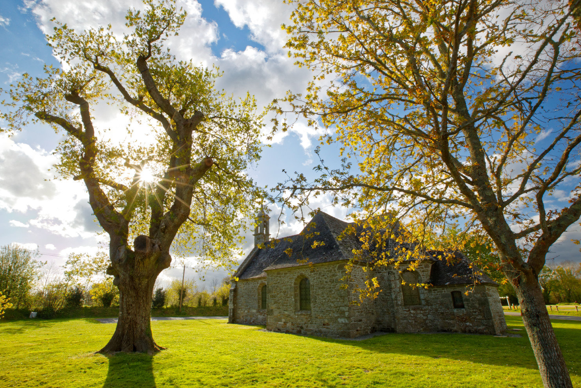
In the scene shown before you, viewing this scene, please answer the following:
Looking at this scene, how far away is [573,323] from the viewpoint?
20.6 metres

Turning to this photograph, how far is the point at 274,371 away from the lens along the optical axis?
810 cm

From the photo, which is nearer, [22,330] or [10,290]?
[22,330]

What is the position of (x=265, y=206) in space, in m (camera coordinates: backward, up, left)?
(-5.19, -0.25, 0.49)

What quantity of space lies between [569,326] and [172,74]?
1173 inches

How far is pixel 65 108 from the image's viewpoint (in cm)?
1084

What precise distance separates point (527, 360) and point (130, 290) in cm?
1381

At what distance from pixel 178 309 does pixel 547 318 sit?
40.8m

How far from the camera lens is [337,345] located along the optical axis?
12141 millimetres

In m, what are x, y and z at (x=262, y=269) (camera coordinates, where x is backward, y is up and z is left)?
(-25.35, -7.19, 2.64)

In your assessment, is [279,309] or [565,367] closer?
[565,367]

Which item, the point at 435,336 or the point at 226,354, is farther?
the point at 435,336

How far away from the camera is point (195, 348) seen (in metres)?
11.3

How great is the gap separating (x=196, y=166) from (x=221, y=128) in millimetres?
2977

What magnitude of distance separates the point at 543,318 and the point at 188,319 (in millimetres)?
33045

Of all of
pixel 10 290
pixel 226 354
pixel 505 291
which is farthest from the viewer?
pixel 505 291

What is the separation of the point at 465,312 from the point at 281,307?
36.2ft

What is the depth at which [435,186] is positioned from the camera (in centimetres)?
661

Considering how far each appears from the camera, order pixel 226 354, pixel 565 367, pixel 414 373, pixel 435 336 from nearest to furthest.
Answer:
pixel 565 367, pixel 414 373, pixel 226 354, pixel 435 336

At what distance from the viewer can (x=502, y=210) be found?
5.16 m

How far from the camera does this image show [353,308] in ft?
48.9

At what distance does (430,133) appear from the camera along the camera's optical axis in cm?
554

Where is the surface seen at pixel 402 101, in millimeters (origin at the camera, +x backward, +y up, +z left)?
(-6210, 2166, -2641)
